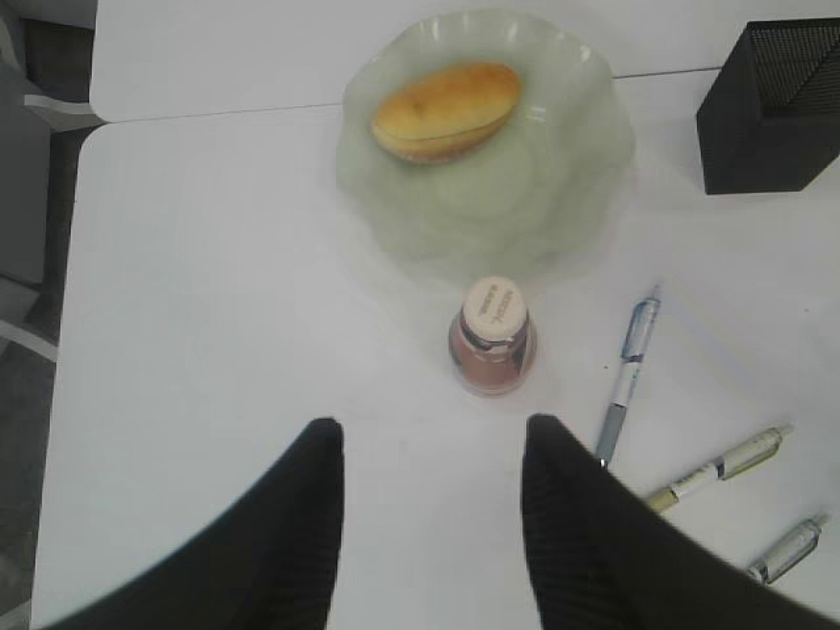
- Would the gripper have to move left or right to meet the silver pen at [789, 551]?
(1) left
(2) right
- 2
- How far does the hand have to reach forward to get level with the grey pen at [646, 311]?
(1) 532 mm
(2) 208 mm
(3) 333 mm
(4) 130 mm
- 3
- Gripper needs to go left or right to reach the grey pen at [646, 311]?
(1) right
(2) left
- 1
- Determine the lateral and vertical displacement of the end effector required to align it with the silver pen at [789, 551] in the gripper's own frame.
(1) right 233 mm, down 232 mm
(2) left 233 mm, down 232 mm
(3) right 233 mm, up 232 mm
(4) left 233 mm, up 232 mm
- 1
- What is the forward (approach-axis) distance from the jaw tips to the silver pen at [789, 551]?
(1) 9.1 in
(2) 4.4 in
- 1
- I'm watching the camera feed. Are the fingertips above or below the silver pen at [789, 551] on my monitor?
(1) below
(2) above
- 2
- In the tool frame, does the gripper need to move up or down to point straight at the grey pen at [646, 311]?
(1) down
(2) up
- 1
